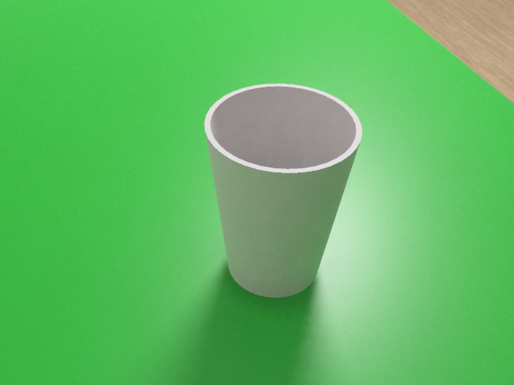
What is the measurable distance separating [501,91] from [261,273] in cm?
223.7

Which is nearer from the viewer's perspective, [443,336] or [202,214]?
[443,336]

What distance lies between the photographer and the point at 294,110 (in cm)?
34.7

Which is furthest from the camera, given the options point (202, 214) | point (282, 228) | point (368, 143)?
point (368, 143)

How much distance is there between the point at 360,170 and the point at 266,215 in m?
0.171

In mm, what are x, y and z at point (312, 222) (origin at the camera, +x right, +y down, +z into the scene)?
(29, 16, 313)

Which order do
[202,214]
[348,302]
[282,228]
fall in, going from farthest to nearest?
[202,214] > [348,302] > [282,228]

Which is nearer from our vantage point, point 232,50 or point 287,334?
point 287,334

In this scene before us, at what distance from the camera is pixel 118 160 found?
45.4 cm

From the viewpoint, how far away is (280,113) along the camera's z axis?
34.9cm

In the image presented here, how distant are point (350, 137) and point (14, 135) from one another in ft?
0.950

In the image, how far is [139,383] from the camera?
1.022ft

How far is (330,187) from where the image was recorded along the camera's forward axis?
0.979ft

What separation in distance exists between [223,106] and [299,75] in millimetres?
250

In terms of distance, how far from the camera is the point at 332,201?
0.311 meters

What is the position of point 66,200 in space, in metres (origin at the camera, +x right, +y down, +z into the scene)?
(-0.134, 0.006, 0.418)

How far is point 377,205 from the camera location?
425 mm

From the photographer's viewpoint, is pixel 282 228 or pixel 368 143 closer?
pixel 282 228

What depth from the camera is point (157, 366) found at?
31.9 centimetres

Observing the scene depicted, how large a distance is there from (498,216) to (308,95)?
178 mm

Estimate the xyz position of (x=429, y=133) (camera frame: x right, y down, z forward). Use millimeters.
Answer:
(143, -49, 496)

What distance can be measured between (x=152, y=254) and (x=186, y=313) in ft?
0.174

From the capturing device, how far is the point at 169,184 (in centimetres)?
43.5
